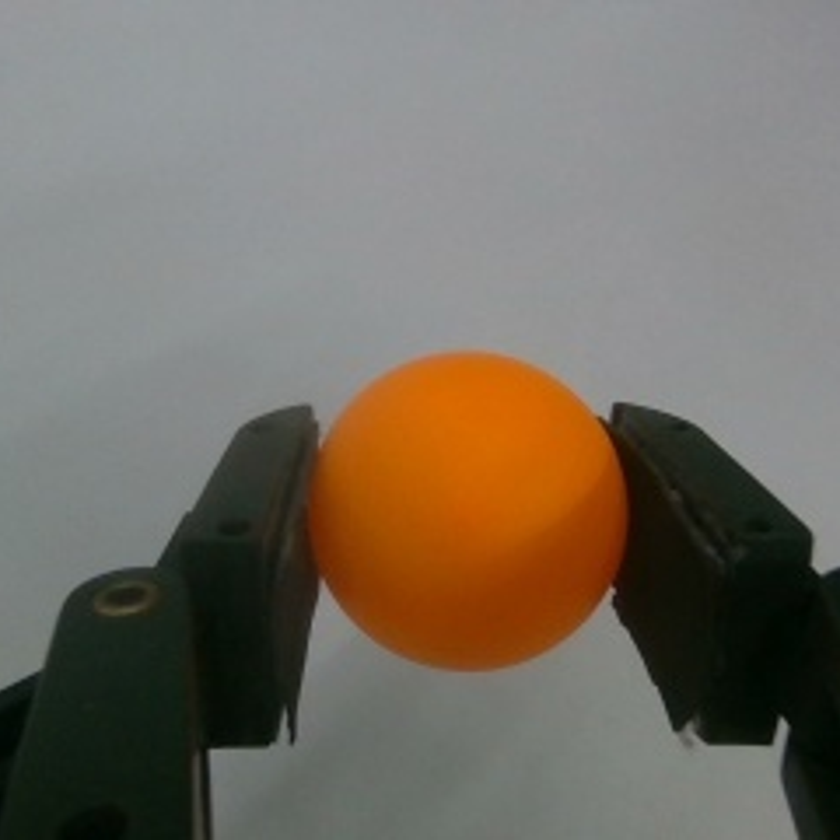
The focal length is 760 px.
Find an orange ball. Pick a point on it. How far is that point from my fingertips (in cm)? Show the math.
Where the fingertips would meet: pixel (453, 470), depth ≈ 11.4 cm
Orange ball: pixel (467, 481), depth ≈ 7.1 cm
Forward = object depth - fingertip depth = 7.1 - 11.4 = -4.3 cm
Right of the fingertips ≈ -0.2 cm
Down from the fingertips ≈ -0.2 cm
Straight-line distance = √(forward² + right² + down²) = √((-4.3)² + (-0.2)² + (-0.2)²) = 4.3 cm
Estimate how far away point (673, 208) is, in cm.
28.7
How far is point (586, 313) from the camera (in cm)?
24.8
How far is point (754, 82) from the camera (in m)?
0.348
